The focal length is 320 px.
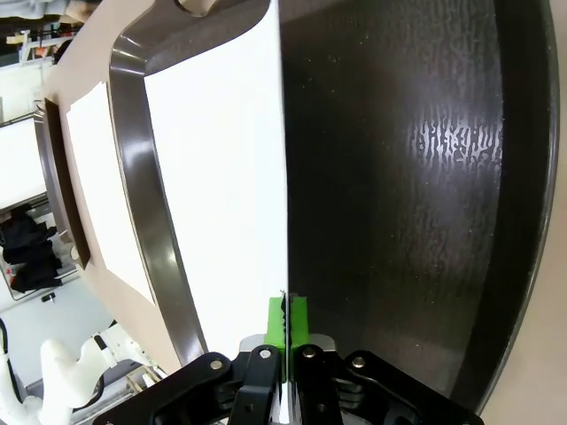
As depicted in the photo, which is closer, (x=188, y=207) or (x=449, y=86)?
(x=449, y=86)

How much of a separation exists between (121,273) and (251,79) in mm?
431

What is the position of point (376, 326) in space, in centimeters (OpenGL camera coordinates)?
(4.8, -5.5, -15.7)

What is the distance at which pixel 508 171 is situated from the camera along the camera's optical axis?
9.3 cm

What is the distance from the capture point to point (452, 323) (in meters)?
0.126

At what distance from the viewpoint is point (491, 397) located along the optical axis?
4.97 inches

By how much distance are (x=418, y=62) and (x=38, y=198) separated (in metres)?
4.229

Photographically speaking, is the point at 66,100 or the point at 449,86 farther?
the point at 66,100

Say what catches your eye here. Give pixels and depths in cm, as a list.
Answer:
- tray floor [399, 177]: 12.4 cm
- sheet [222, 177]: 19.9 cm

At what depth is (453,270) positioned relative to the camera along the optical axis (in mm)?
120

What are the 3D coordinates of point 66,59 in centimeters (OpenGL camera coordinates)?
(-37.1, 27.5, -39.9)

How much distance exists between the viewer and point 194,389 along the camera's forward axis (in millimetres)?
89

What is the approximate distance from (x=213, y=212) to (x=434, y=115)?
159 mm

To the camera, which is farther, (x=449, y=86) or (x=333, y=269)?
(x=333, y=269)

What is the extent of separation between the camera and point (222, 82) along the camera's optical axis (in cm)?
17.1

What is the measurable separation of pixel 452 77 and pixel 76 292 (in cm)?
471.5

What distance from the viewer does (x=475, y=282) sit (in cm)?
11.5

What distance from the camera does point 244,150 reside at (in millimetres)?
178
